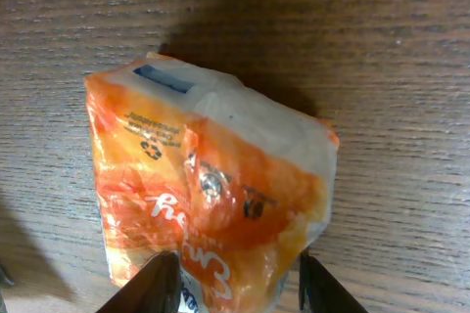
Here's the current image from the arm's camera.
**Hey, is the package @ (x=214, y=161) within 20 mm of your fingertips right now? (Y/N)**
N

